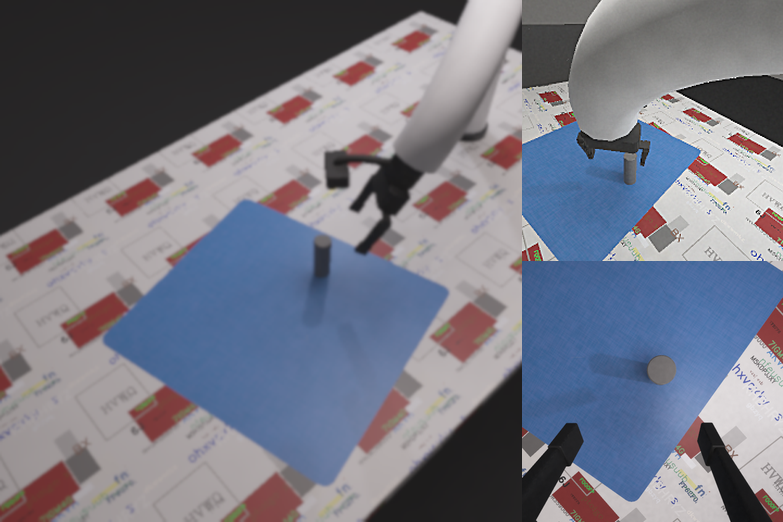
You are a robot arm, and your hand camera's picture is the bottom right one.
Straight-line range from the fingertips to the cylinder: 67 mm.
